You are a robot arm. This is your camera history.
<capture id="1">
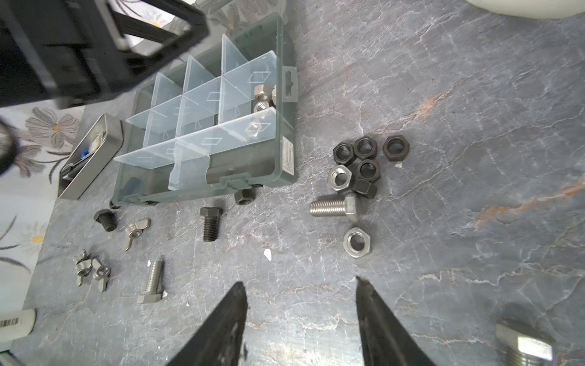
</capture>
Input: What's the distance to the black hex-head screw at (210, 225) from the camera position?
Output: 263 mm
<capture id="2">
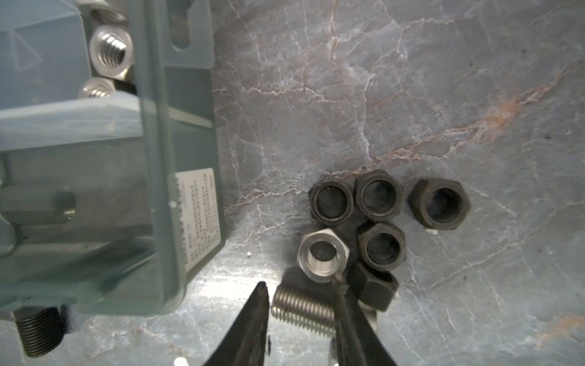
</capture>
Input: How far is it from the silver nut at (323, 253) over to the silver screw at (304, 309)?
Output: 26 mm
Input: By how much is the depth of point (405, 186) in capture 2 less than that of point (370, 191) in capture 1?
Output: 81 mm
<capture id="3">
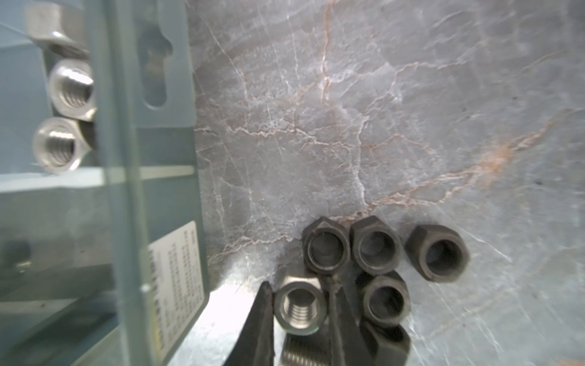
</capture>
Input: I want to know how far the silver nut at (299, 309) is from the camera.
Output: 91 mm
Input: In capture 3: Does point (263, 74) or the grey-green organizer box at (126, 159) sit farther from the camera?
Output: Point (263, 74)
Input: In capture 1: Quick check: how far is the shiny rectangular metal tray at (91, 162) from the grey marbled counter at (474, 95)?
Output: 653 mm
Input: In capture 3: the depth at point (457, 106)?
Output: 94 mm
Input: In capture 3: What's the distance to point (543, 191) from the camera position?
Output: 94 mm
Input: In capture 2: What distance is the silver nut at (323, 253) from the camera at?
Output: 108 mm
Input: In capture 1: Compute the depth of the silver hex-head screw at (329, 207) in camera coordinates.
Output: 200 mm
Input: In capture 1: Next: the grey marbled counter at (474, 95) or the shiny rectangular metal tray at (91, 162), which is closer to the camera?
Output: The grey marbled counter
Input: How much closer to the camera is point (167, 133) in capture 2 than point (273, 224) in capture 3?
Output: 34 mm
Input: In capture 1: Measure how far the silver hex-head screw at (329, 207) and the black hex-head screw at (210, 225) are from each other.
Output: 158 mm
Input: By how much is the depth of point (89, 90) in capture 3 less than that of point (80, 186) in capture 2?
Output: 29 mm
